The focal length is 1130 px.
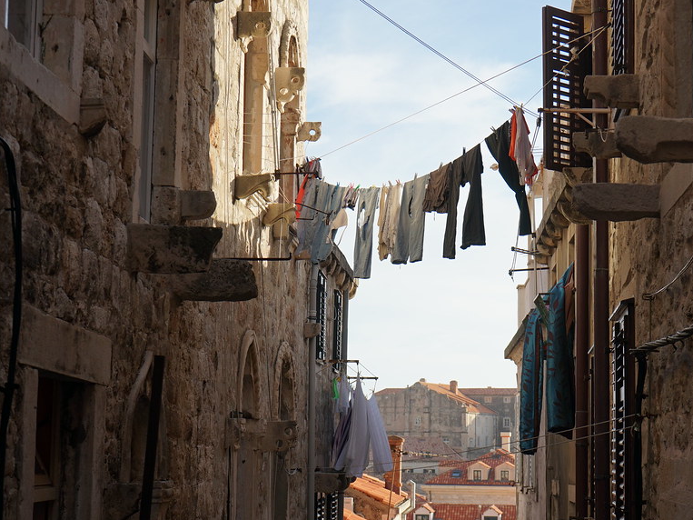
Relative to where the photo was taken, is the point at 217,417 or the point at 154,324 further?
the point at 217,417

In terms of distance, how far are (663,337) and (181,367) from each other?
3.74m

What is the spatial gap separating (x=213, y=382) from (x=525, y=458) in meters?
13.3

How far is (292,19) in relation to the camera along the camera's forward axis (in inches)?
608

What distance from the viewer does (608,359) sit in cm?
1068

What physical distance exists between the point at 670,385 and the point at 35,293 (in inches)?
148

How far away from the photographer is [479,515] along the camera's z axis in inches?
2288

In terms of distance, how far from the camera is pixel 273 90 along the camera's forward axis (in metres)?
14.0

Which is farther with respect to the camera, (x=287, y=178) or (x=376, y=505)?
(x=376, y=505)

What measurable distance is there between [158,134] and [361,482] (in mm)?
29013

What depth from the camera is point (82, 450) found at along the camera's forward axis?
6577mm

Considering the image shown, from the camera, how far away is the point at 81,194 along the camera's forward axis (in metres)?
6.39

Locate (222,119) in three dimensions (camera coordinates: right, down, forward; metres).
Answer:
(-1.18, -1.34, 10.88)

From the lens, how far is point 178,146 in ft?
28.5

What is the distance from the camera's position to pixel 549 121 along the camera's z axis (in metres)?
12.6

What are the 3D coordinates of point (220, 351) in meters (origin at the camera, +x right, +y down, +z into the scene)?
(-1.16, 0.84, 10.39)

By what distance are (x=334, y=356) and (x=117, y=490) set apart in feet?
49.7

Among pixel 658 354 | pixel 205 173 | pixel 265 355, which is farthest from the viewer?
pixel 265 355

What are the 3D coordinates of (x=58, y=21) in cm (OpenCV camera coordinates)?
(-157, -130, 626)

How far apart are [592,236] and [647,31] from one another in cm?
462

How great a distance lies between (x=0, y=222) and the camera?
203 inches

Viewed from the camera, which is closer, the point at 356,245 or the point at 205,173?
the point at 205,173

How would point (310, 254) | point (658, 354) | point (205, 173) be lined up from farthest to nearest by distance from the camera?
point (310, 254) → point (205, 173) → point (658, 354)
